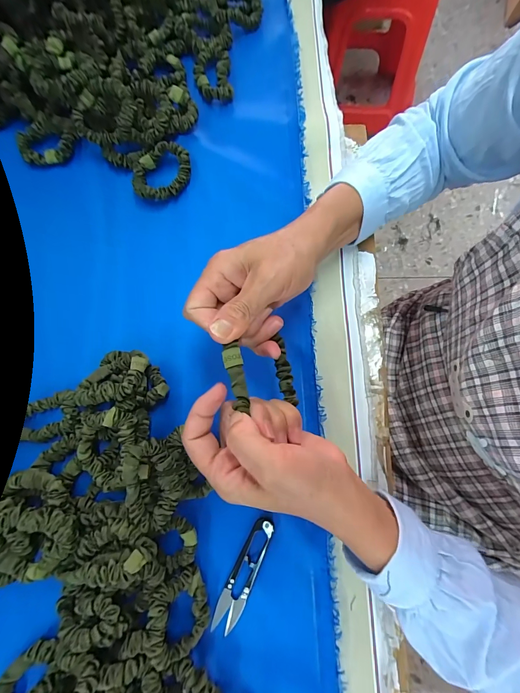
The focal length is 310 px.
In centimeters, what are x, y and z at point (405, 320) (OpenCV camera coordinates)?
(19.6, -3.5, 42.2)

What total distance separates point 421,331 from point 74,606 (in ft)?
1.433

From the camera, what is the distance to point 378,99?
127.5 centimetres

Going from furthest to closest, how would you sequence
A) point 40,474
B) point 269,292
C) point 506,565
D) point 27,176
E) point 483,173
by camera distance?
point 27,176 → point 506,565 → point 483,173 → point 40,474 → point 269,292

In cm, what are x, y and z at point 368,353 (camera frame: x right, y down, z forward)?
(11.2, 0.8, 32.5)

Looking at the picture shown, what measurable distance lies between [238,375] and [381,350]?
0.566 feet

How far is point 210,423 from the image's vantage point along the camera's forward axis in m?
0.229

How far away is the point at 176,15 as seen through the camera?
0.397m

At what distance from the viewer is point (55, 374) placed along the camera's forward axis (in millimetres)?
405

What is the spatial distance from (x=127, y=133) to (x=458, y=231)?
3.890 ft

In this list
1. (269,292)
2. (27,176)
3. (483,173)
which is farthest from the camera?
(27,176)

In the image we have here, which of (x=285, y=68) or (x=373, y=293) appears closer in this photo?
(x=373, y=293)

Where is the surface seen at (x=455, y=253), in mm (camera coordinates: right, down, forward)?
(711, -339, 1141)

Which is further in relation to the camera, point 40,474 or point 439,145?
point 439,145

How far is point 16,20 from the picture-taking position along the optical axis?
0.386 m

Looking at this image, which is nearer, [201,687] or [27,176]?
[201,687]

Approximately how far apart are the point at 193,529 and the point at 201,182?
37.2 centimetres

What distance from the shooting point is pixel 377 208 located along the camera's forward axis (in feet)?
0.988

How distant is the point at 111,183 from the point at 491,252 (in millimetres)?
402

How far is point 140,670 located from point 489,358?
14.32 inches

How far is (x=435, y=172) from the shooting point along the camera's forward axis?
12.57 inches

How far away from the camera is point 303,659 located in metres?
0.272

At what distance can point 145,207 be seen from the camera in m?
0.380
